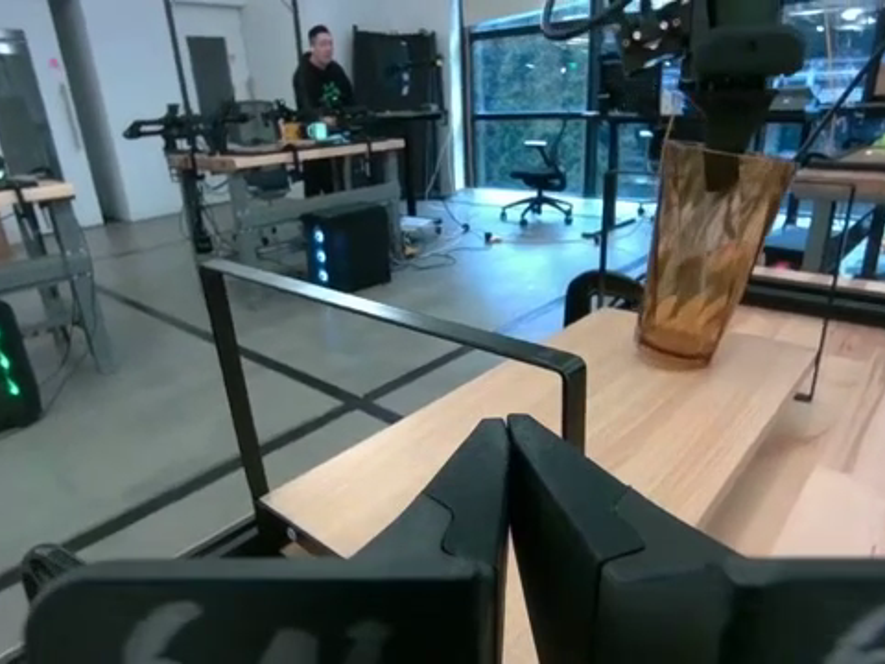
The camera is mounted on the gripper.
sideways offset of the amber tumbler from fingertips - right: 0.179 m
fingertip approach offset of the amber tumbler - 0.326 m
